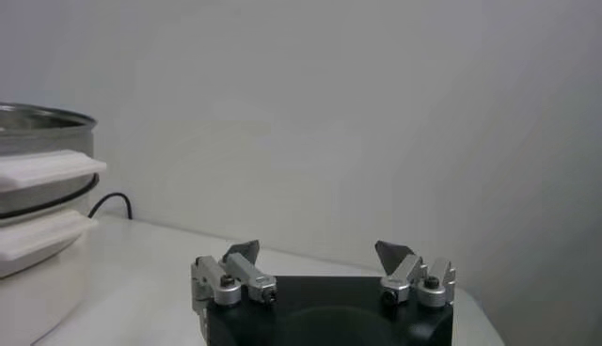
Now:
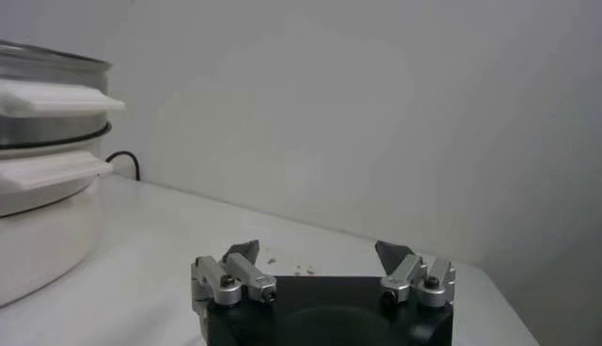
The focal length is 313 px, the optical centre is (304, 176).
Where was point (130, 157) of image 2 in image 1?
[121, 197]
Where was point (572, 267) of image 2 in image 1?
[554, 285]
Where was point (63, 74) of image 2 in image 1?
[48, 143]
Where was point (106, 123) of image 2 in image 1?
[94, 176]
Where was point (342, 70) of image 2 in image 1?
[320, 106]
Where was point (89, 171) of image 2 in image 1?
[75, 231]
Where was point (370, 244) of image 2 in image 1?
[357, 273]
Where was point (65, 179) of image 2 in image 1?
[51, 242]
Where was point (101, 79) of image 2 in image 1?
[86, 140]
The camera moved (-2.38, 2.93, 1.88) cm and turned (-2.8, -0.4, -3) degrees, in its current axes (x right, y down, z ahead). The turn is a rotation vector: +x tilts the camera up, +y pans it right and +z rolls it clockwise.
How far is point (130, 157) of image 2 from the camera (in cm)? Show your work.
Match in image 1: (121, 197)
Lens distortion: small
With the camera's turn undone = (121, 197) rotated by (2.8, 0.4, 3) degrees = (124, 172)
Parallax in y = 172 - 157 = 15 px
Pixels from centre = 172 - 176 = -4 px
Depth = (focal length × move down - pixels from centre × move ahead) / parallax = (313 × 2.93 - (-4) × 1.88) / 15 = (917.09 - (-7.52)) / 15 = 924.61 / 15 = 61.6 cm
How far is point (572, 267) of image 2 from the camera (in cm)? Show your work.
Match in image 1: (554, 285)
Lens distortion: small
With the camera's turn undone = (554, 285) rotated by (2.8, 0.4, 3) degrees = (548, 281)
Parallax in x = 548 - 572 = -24 px
Pixels from centre = 548 - 304 = 244 px
Depth = (focal length × move right - pixels from centre × move ahead) / parallax = (313 × (-2.38) - 244 × 1.88) / (-24) = (-744.94 - 458.72) / (-24) = -1203.66 / (-24) = 50.2 cm
